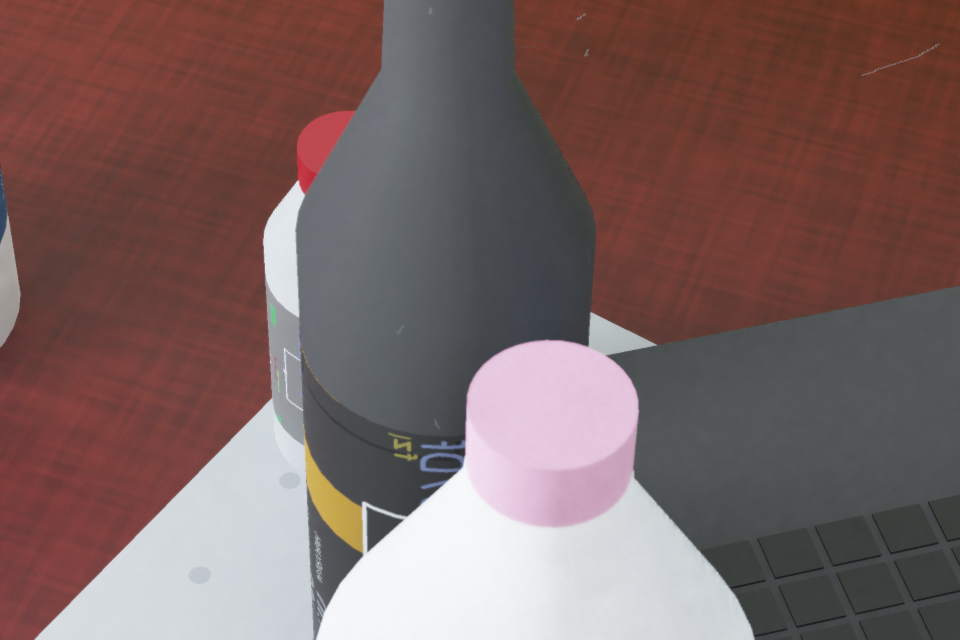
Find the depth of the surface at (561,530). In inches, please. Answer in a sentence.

The surface at (561,530) is at a depth of 18.3 inches.

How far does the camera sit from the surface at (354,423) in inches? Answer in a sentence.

The surface at (354,423) lies at roughly 26.6 inches from the camera.

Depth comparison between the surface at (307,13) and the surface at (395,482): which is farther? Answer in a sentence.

As for the surface at (307,13) and the surface at (395,482), the farther away is the surface at (307,13).

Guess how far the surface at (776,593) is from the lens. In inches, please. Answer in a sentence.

The scene depth at the surface at (776,593) is 31.9 inches.

